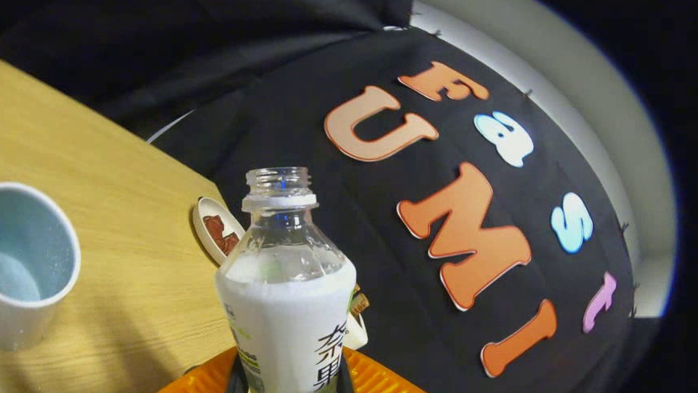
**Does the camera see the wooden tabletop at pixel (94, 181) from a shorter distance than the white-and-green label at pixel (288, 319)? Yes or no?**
No.

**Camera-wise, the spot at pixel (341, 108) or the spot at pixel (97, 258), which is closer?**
The spot at pixel (97, 258).

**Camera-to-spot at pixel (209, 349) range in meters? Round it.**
0.19 metres.

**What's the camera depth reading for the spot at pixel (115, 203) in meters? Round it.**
0.23 metres.

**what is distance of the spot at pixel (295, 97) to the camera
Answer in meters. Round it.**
0.84 metres.

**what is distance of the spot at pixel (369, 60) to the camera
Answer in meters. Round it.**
0.94 metres.

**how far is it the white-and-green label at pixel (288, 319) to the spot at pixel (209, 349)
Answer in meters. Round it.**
0.21 metres.

